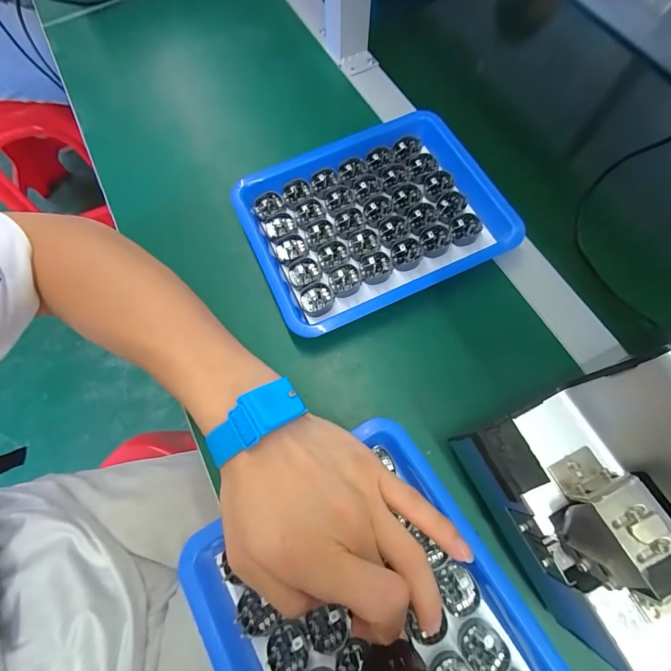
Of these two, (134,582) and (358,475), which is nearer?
(358,475)

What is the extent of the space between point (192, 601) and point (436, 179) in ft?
1.239

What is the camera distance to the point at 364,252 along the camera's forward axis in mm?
309

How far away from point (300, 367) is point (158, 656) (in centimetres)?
26.9

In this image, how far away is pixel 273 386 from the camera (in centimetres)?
21.1

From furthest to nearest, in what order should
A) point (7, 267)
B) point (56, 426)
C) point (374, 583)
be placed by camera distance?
point (56, 426), point (7, 267), point (374, 583)

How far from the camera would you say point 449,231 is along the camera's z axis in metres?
0.313

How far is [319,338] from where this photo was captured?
0.980 feet

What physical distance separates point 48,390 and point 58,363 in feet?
0.288

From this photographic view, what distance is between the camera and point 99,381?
3.544ft

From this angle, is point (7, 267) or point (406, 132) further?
point (406, 132)

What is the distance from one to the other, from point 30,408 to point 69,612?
1.093 metres

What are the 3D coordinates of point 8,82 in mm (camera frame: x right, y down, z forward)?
(-705, -545, 760)

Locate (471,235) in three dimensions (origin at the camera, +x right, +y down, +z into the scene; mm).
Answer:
(120, -88, 310)

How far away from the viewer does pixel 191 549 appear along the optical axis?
0.225 meters

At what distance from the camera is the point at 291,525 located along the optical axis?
6.90 inches

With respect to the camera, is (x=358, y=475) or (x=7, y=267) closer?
(x=358, y=475)

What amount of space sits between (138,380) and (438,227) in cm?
104.4

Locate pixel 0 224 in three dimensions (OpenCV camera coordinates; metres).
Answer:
(-0.231, -0.077, 0.243)

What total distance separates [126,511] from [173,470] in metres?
0.054

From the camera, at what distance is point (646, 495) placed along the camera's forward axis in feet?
0.512

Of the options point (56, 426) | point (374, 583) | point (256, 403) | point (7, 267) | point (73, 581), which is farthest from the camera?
point (56, 426)

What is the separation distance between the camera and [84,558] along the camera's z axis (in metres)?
0.303
